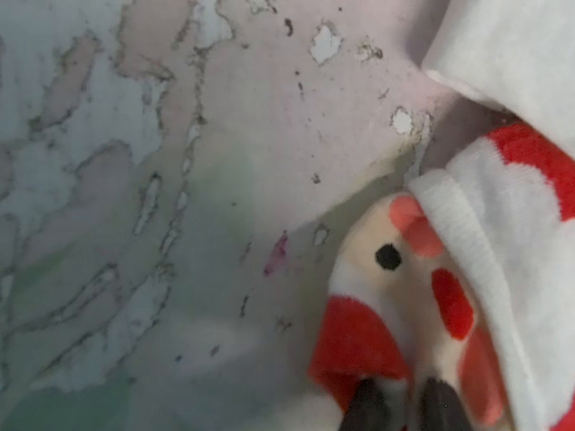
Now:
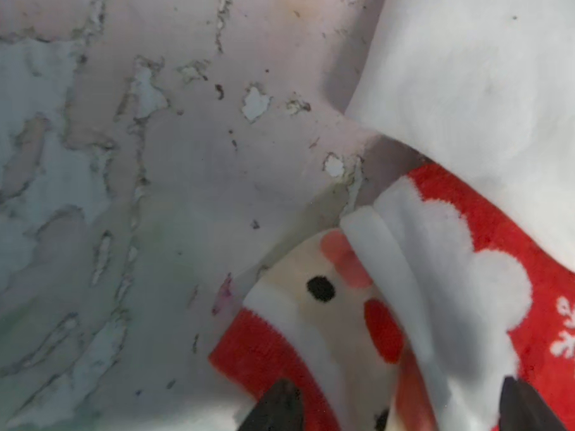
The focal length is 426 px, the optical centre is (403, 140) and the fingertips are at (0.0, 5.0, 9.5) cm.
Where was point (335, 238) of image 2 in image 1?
[405, 202]
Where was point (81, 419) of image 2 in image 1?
[113, 385]
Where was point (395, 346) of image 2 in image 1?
[463, 321]
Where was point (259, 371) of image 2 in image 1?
[322, 344]
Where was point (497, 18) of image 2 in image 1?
out of view
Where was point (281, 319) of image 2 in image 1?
[345, 288]
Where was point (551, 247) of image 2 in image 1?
out of view
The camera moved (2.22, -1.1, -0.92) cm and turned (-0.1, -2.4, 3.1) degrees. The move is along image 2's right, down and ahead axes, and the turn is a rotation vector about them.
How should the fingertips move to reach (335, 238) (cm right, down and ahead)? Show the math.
Match in image 1: (405, 202)
Lens distortion: small
Without the rotation = (405, 202) rotated by (0.1, 2.4, -3.1) degrees = (426, 201)
Shift in x = 426 - 335 = 91 px
Pixels from centre = 426 - 403 = 23 px
Depth = (focal length * move right - pixels from centre * move ahead) / shift = (426 * 2.22 - 23 * (-0.92)) / 91 = (945.72 - (-21.16)) / 91 = 966.88 / 91 = 10.6 cm
Right of the camera = (x - centre x) * depth / focal length = (335 - 403) * 10.6 / 426 = -1.7 cm
Down from the camera = (y - centre y) * depth / focal length = (238 - 140) * 10.6 / 426 = 2.4 cm
Offset = (right, down, depth) - fingertips = (-1.7, 2.4, 10.6) - (0.0, 5.0, 9.5) = (-1.7, -2.6, 1.1) cm
Between the fingers? no
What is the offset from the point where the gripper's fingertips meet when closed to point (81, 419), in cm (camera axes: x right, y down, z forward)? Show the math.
Match in image 1: (113, 385)
Lens distortion: small
Without the rotation = (113, 385) rotated by (0.1, 2.4, -3.1) degrees = (152, 392)
Shift in x = 152 - 81 = 71 px
Pixels from centre = 152 - 403 = -251 px
Depth = (focal length * move right - pixels from centre * move ahead) / shift = (426 * 2.22 - (-251) * (-0.92)) / 71 = (945.72 - 230.92) / 71 = 714.8 / 71 = 10.1 cm
Right of the camera ≈ -7.7 cm
Down from the camera ≈ 6.2 cm
Offset = (right, down, depth) - fingertips = (-7.7, 6.2, 10.1) - (0.0, 5.0, 9.5) = (-7.7, 1.2, 0.6) cm
Between the fingers? no
